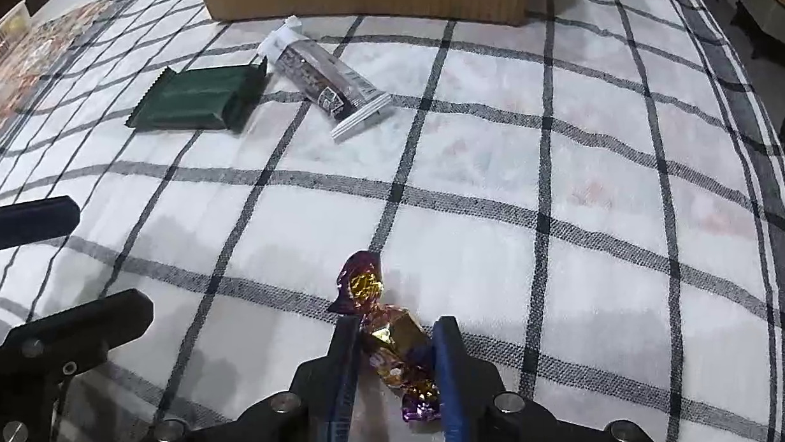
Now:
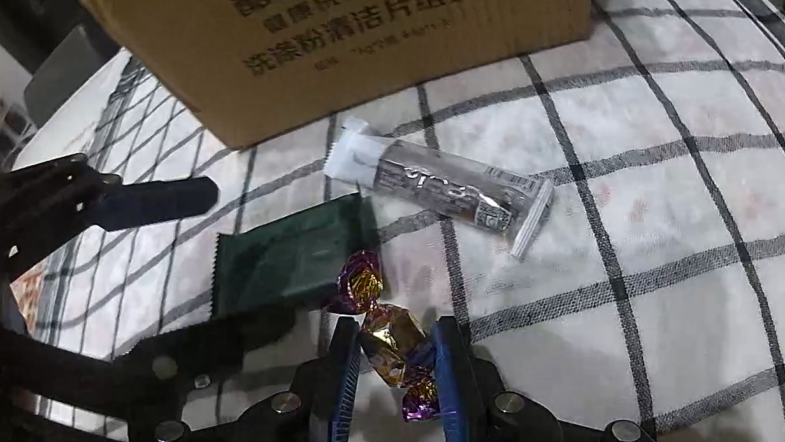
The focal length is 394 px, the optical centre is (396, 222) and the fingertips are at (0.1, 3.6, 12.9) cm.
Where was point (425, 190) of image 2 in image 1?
[299, 72]
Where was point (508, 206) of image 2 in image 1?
[344, 97]
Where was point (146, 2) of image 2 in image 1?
out of view
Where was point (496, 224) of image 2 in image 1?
[328, 107]
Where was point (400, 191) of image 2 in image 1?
[288, 71]
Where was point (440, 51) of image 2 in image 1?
out of view
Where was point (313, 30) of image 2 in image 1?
out of view
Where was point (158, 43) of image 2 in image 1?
out of view
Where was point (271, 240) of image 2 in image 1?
[192, 79]
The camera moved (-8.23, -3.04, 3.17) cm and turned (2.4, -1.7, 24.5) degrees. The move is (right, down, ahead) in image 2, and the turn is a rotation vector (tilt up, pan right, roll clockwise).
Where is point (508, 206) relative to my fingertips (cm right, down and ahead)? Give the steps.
Same point in image 1: (344, 97)
Lens distortion: small
Without the rotation = (344, 97) rotated by (-2.4, 1.7, -24.5) degrees = (313, 145)
Parallax in x = 313 - 508 = -195 px
Pixels from centre = 313 - 396 = -83 px
Depth = (focal length · move right - pixels from centre · move ahead) / parallax = (394 · (-8.23) - (-83) · 3.17) / (-195) = (-3242.62 - (-263.11)) / (-195) = -2979.51 / (-195) = 15.3 cm
Right of the camera ≈ 4.5 cm
Down from the camera ≈ -0.6 cm
From the fingertips = (right, down, depth) - fingertips = (4.5, -0.6, 15.3) - (0.1, 3.6, 12.9) = (4.4, -4.2, 2.4) cm
Would the fingertips close on that exact spot? no
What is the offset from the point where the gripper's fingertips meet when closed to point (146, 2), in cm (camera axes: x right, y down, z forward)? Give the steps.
Same point in image 1: out of view, so can't triangulate
Estimated depth ≈ 13.4 cm
Right of the camera ≈ -11.6 cm
Down from the camera ≈ -10.2 cm
From the fingertips = (right, down, depth) - fingertips = (-11.6, -10.2, 13.4) - (0.1, 3.6, 12.9) = (-11.7, -13.8, 0.5) cm
Would the fingertips close on that exact spot? no
